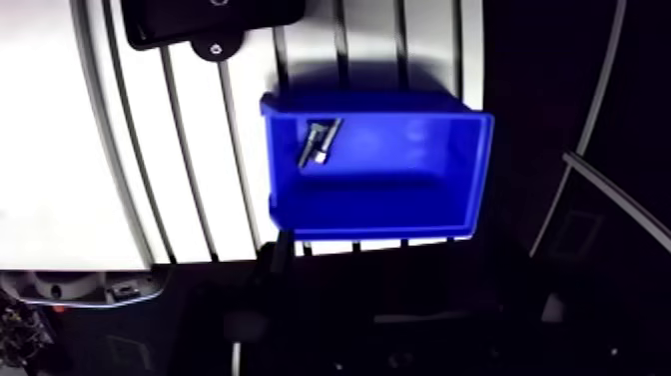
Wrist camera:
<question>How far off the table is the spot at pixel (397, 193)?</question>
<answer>0.026m</answer>
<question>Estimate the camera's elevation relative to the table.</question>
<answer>0.321m</answer>
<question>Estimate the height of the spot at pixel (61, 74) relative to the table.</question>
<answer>0.000m</answer>
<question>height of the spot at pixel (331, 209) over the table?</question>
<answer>0.043m</answer>
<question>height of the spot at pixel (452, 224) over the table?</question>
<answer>0.077m</answer>
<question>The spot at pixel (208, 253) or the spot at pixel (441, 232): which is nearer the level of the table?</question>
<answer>the spot at pixel (208, 253)</answer>
